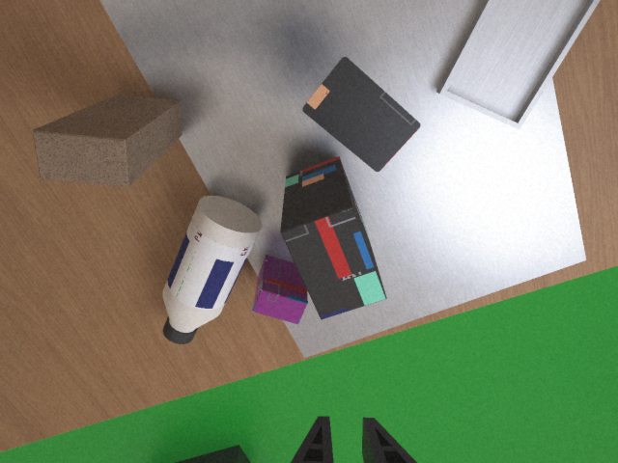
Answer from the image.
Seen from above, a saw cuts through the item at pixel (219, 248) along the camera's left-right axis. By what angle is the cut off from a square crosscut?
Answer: 27 deg
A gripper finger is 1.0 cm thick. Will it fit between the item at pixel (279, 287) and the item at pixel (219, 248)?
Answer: yes
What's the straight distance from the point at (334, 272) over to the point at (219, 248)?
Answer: 10.5 cm
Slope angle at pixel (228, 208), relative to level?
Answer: 90 deg
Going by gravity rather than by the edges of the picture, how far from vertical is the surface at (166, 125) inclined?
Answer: 0 deg
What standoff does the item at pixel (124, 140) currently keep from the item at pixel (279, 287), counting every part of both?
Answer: 13.1 cm
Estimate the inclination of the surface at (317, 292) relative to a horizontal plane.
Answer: 0 deg
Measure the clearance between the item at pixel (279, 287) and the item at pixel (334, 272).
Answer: 2.3 cm
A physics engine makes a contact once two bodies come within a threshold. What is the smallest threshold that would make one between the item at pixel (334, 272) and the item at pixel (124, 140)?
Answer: 9.3 cm
